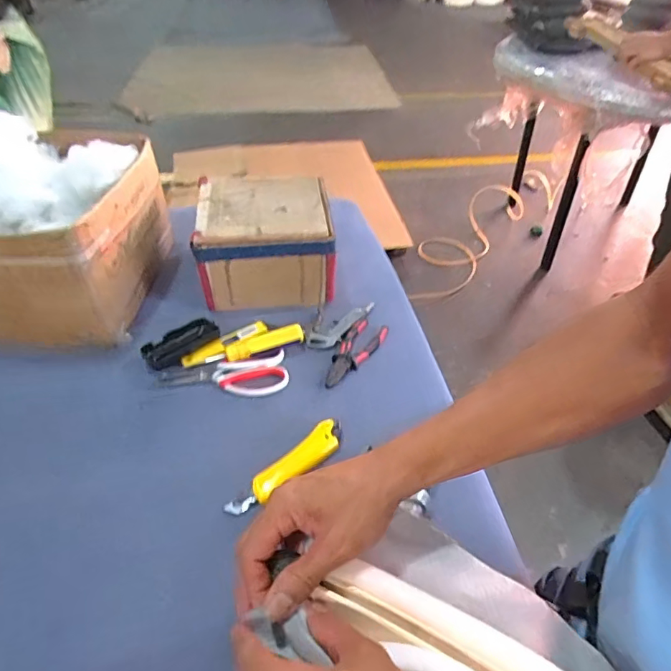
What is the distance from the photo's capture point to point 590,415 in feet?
1.14

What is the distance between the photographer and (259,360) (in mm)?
727

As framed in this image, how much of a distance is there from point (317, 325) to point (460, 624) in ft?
1.78

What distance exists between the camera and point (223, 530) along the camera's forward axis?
548mm

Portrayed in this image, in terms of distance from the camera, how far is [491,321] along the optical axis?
6.696 ft

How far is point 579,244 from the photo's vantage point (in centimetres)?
237.9

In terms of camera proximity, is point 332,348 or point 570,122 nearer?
point 332,348

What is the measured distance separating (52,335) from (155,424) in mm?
221

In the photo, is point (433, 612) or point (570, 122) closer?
point (433, 612)

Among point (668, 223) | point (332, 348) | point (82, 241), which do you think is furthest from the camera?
point (668, 223)

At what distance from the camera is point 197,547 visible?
53.5 cm

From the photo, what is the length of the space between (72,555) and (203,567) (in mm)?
140

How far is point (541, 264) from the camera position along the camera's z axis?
7.247 feet

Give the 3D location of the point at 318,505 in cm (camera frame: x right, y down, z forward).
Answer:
(-1.1, 11.3, 33.0)

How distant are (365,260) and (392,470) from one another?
2.136ft

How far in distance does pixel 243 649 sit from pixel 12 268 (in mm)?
584

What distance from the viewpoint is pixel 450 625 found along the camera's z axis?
0.994 ft

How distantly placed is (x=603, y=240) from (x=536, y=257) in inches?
22.76

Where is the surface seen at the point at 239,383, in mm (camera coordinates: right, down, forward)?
(-134, 68, 703)

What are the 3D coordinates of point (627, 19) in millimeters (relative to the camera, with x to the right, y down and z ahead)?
(1182, -1274, 2014)

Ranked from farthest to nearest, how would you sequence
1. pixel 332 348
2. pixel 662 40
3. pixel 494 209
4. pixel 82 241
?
pixel 494 209, pixel 662 40, pixel 332 348, pixel 82 241

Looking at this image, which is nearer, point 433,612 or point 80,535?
point 433,612

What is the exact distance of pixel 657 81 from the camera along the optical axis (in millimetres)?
1502
